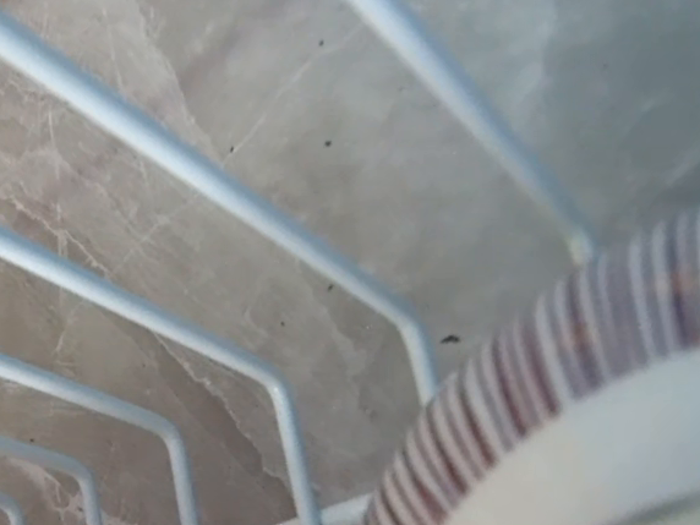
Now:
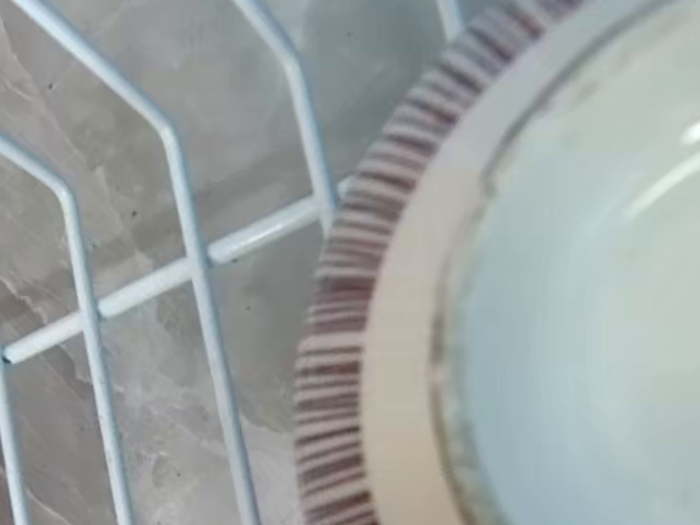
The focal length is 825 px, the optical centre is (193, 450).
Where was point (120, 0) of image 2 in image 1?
[311, 50]
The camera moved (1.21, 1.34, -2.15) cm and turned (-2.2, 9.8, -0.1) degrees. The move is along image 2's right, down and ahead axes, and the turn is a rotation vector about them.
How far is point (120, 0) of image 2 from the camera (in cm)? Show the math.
Match in image 1: (311, 50)
Lens distortion: small, but non-square pixels can throw off triangulation
Depth by eye ≈ 18.6 cm
